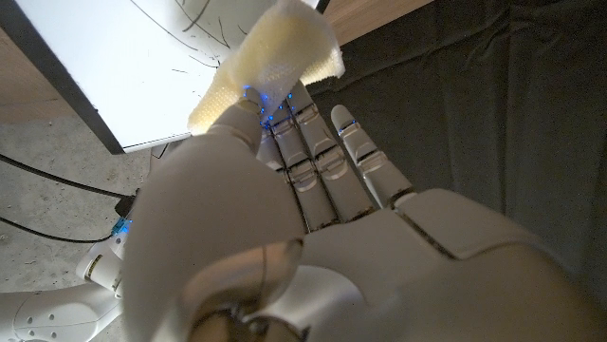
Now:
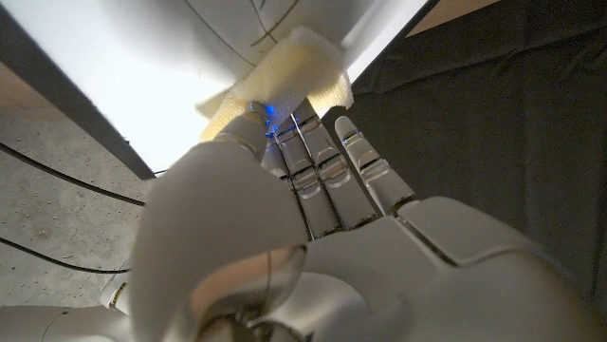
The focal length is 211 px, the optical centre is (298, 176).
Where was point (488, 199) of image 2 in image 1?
[425, 177]
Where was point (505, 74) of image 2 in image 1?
[426, 69]
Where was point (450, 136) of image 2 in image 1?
[392, 124]
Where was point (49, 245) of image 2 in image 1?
[10, 251]
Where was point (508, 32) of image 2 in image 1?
[425, 34]
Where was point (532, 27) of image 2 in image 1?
[440, 30]
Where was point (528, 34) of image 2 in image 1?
[439, 36]
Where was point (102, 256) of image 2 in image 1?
[69, 260]
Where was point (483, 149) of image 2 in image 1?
[417, 134]
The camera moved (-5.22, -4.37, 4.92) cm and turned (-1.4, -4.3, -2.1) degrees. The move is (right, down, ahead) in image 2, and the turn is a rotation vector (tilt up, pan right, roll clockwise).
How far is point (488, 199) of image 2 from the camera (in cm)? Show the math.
Match in image 1: (425, 177)
Lens distortion: small
With the camera's turn undone = (425, 177) rotated by (1.4, 4.3, 2.1) degrees = (448, 177)
Disparity in x = 448 − 488 = -40 px
Pixels from centre = 448 − 298 = 150 px
Depth = (focal length × move right − pixels from centre × move ahead) ÷ disparity = (211 × (-5.22) − 150 × 4.92) ÷ (-40) = (-1101.42 − 738) ÷ (-40) = -1839.42 ÷ (-40) = 46.0 cm
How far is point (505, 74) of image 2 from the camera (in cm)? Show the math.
Match in image 1: (426, 69)
Lens distortion: small, but non-square pixels can throw off triangulation
Estimated depth ≈ 37.5 cm
